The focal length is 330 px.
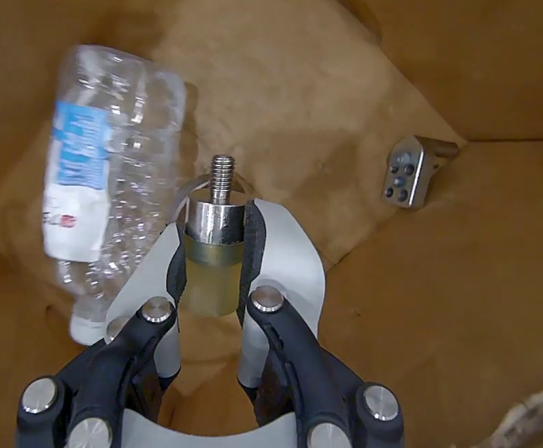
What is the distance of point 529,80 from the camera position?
140 mm

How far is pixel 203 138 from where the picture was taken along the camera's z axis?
0.212 metres

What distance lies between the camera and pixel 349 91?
0.212m

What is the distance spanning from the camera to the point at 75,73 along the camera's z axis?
0.145 metres

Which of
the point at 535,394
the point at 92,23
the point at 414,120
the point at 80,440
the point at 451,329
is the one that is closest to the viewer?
the point at 80,440

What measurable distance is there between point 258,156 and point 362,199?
0.076 m

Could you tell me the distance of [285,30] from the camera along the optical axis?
201 mm

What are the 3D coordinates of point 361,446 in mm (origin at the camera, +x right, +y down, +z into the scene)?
(18, 44, 66)

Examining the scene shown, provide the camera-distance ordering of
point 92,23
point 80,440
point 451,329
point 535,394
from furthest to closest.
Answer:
point 92,23 > point 451,329 > point 535,394 > point 80,440

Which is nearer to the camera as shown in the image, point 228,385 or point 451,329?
point 451,329

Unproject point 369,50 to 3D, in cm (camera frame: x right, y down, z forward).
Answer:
(6.0, -10.8, 20.8)

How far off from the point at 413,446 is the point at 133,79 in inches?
7.53

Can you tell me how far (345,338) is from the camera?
0.177m

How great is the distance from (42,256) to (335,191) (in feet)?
0.707

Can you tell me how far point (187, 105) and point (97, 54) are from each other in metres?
0.067

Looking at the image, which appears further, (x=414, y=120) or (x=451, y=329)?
(x=414, y=120)

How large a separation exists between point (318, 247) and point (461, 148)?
112mm

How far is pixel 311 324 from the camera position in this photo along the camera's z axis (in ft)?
0.296

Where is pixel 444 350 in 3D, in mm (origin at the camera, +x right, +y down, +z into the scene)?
(65, 48, 132)

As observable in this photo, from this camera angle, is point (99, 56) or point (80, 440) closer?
point (80, 440)

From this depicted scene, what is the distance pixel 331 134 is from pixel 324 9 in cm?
7.6

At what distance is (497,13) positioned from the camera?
124 millimetres

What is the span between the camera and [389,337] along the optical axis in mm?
157
